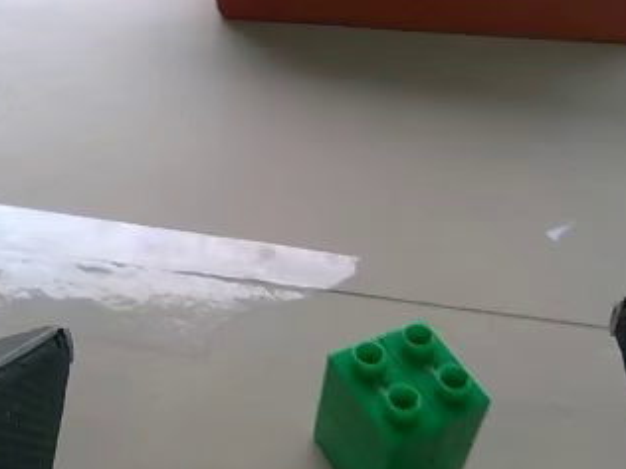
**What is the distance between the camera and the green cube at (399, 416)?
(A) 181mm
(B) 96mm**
A

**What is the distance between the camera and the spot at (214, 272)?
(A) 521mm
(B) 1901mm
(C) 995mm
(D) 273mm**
D

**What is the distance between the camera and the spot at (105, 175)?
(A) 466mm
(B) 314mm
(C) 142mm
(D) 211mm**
B

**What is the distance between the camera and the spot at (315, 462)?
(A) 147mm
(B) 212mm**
B

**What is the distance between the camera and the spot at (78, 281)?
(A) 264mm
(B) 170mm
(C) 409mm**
A

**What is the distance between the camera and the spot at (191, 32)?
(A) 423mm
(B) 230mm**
A

